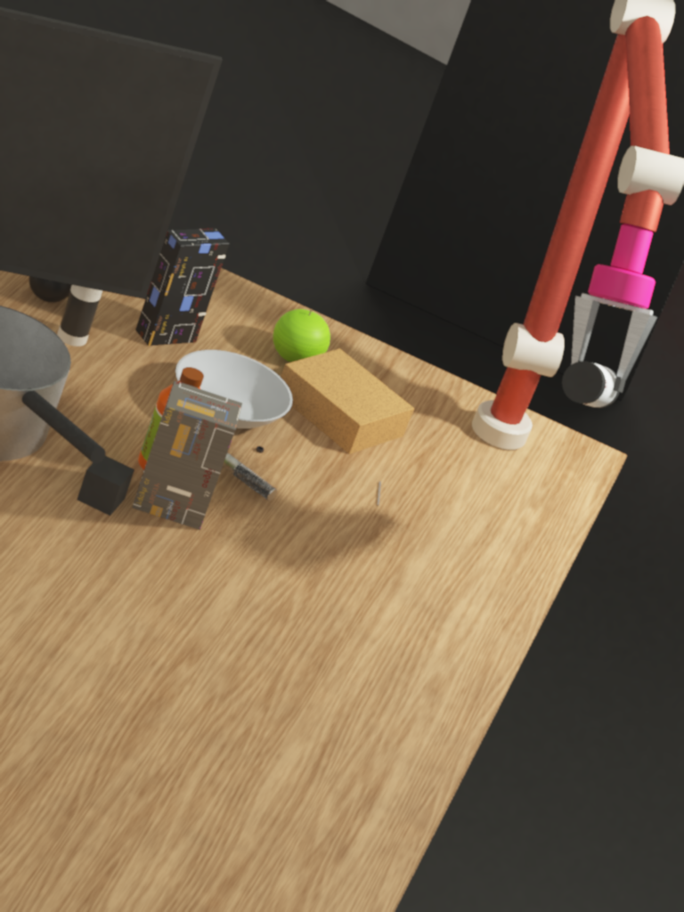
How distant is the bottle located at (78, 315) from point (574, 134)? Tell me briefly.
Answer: 6 ft or so.
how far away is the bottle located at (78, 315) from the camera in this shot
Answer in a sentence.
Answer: The camera is 12 ft from the bottle located at (78, 315).
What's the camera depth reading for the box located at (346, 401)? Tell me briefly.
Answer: Maybe 12 ft.
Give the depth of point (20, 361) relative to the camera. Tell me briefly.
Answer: Approximately 12 ft.
